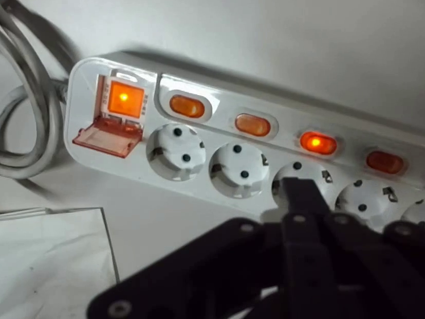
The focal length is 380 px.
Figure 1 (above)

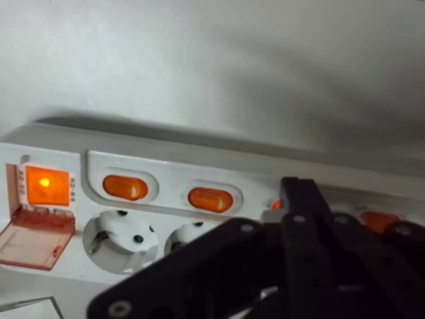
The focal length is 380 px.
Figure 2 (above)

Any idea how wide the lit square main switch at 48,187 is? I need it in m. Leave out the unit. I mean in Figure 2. 0.023
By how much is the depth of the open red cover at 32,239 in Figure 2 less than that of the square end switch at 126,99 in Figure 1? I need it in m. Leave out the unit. 0.055
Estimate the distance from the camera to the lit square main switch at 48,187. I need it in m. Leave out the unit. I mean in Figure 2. 0.187
